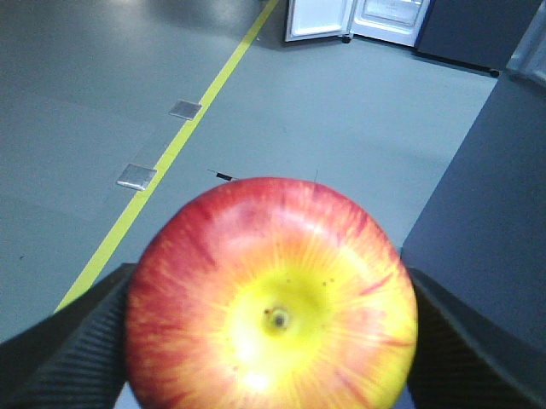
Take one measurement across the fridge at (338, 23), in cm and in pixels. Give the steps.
True size ≈ 74.9 cm
Edges: (287, 23), (421, 23)
Size in the image = 421 - 287 = 134 px
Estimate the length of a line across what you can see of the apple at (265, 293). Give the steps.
True size ≈ 7.1 cm
Edges: (128, 293), (413, 293)
Size in the image = 413 - 128 = 285 px
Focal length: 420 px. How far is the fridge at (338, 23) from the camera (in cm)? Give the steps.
Distance = focal length × true size / size in the image = 420 × 74.9 / 134 = 234.8 cm
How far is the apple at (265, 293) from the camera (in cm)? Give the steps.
Distance = focal length × true size / size in the image = 420 × 7.1 / 285 = 10.5 cm
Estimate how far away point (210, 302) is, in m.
0.10
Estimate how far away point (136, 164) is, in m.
1.73
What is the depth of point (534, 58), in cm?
78.9
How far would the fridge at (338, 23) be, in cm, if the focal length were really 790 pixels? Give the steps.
Distance = focal length × true size / size in the image = 790 × 74.9 / 134 = 441.6 cm
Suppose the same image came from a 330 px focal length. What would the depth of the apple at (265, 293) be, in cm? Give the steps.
Distance = focal length × true size / size in the image = 330 × 7.1 / 285 = 8.2 cm
